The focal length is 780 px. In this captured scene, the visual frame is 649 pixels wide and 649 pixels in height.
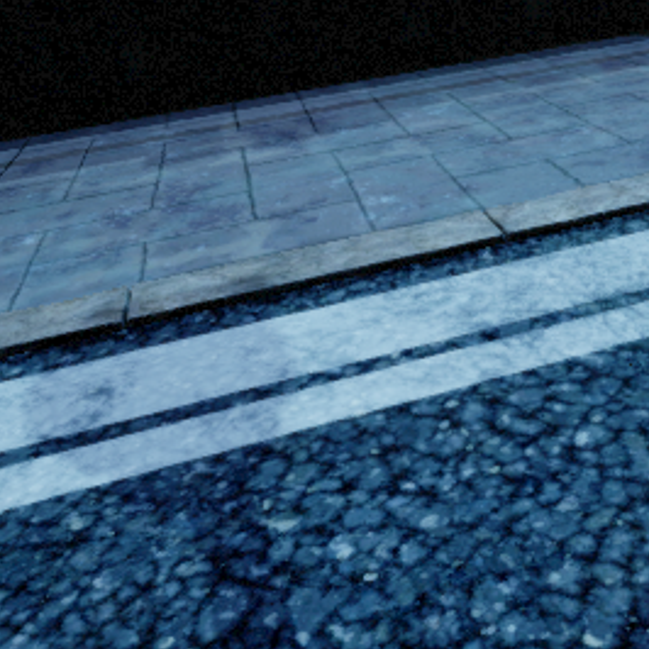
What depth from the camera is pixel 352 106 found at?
4.91 meters

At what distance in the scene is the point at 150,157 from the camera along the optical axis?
4.55 metres

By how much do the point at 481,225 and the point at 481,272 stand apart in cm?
28

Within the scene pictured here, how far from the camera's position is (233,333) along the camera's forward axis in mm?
2485

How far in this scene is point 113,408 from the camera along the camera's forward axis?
7.10 ft

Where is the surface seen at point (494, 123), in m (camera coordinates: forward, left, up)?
(4.01, -0.89, 1.05)

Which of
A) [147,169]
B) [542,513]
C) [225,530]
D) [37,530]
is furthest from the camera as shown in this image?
[147,169]

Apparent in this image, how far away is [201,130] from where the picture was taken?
195 inches

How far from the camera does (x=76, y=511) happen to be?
180 centimetres

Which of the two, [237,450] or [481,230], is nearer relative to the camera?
[237,450]

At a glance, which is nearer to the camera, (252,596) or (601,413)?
(252,596)

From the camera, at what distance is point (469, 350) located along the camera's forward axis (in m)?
2.03

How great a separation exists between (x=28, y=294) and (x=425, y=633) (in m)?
2.19

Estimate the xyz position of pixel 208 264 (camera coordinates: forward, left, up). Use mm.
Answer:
(2953, 378, 206)

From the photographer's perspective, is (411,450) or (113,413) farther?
(113,413)

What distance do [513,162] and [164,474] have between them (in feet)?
7.22

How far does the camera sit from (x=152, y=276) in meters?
2.95

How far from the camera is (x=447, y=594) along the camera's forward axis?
132cm

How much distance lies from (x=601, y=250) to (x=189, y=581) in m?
1.66

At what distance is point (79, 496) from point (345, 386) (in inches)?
24.9

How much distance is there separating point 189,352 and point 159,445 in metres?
0.48

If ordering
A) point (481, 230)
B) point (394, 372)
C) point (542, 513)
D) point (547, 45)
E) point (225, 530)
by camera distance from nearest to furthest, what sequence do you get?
point (542, 513), point (225, 530), point (394, 372), point (481, 230), point (547, 45)

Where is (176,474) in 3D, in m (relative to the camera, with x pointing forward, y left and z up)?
(1.83, 0.31, -0.34)
